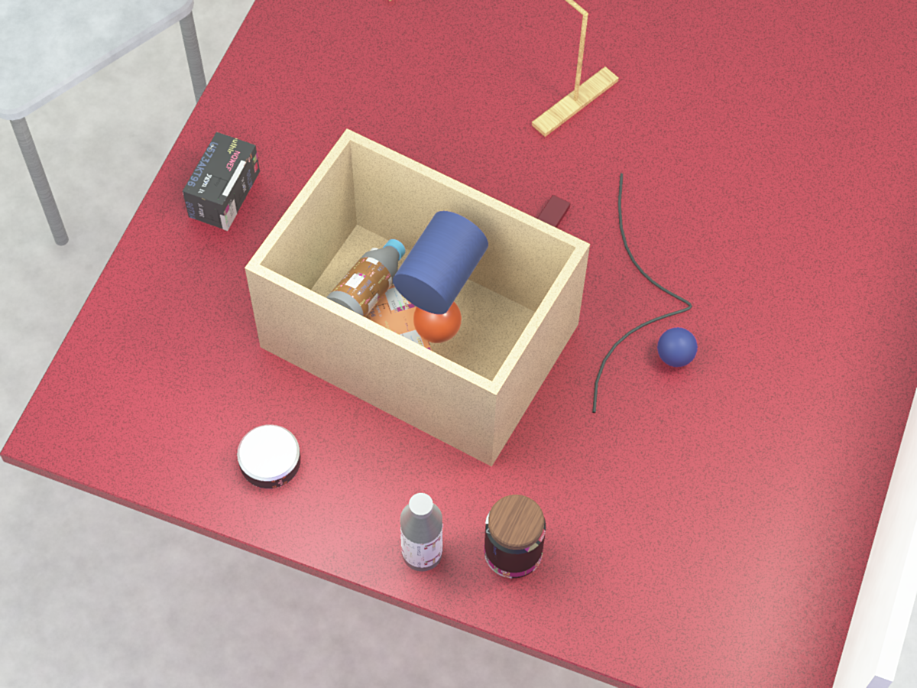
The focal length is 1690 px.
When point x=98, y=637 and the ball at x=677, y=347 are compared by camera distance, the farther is point x=98, y=637.
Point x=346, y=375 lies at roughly 8 feet from the camera.
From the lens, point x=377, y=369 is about 7 feet away.
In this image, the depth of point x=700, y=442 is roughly 8 feet.
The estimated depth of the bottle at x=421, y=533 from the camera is 7 feet.
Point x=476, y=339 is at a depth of 8 feet.
